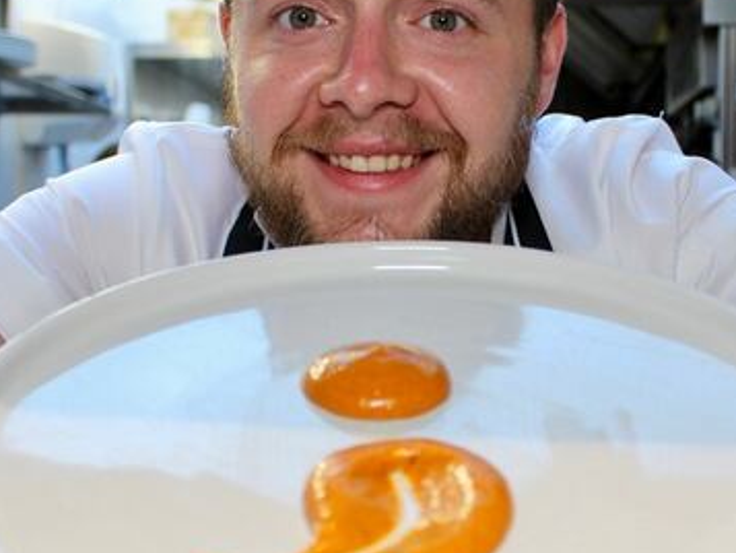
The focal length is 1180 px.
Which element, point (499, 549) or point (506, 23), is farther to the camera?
point (506, 23)

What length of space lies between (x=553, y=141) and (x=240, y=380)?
1.06m

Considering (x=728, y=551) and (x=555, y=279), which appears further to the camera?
(x=555, y=279)

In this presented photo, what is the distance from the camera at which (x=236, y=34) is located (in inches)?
54.9

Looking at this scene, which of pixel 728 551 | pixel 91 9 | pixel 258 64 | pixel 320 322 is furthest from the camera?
pixel 91 9

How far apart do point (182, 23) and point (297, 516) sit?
15.3 feet

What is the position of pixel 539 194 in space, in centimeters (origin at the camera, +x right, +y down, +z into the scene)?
(22, -10, 149)

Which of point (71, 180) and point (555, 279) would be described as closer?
point (555, 279)

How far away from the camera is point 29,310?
1310mm

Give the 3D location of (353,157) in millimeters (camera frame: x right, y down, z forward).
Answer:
(-15, -132, 1318)

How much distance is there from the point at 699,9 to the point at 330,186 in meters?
2.86

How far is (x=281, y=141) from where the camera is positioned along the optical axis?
1.32 m

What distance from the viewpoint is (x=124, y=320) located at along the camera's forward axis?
0.69 metres

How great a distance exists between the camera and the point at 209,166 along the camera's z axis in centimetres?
154

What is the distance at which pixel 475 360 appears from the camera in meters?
0.65

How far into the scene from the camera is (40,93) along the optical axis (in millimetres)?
3611

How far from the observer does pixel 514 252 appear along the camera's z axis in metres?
0.73

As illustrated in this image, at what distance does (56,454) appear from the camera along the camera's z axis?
22.3 inches

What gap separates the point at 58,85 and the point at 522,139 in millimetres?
2565

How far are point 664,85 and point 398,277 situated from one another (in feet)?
17.3

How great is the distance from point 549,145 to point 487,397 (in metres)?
1.04

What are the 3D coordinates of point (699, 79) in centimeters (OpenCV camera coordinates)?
(111, -66, 389)

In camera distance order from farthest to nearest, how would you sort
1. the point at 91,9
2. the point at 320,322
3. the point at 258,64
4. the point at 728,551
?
the point at 91,9 → the point at 258,64 → the point at 320,322 → the point at 728,551
